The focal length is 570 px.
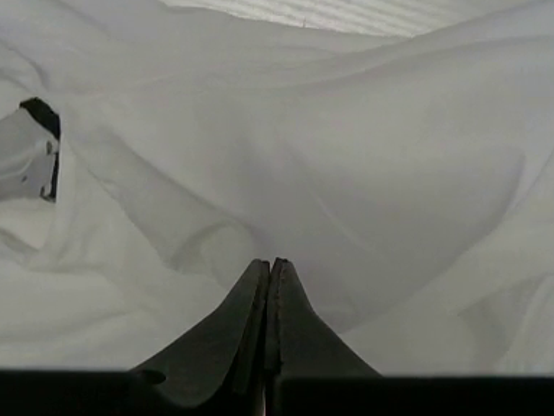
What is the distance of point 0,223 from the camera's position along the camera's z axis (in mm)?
299

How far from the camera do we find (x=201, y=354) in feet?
0.277

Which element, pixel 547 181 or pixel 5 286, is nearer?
pixel 547 181

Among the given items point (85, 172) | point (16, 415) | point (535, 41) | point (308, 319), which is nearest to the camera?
point (16, 415)

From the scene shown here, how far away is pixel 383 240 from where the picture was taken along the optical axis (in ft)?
0.933

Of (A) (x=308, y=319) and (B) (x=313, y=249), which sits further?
(B) (x=313, y=249)

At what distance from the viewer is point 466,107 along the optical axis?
271 mm

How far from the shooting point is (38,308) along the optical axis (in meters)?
0.305

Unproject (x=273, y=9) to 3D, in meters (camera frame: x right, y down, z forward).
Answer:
(-0.002, -0.096, 0.274)

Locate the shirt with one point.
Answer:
(383, 142)

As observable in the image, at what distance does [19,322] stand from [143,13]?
0.176 m

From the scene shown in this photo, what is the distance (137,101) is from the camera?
0.933ft

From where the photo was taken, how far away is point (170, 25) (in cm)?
27.9

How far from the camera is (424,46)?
10.66 inches

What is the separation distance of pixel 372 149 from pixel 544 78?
0.089 m

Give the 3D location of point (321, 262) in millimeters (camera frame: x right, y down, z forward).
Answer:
(23, 28, 289)

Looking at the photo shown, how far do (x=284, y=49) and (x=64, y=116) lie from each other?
0.379ft

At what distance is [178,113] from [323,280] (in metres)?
0.112
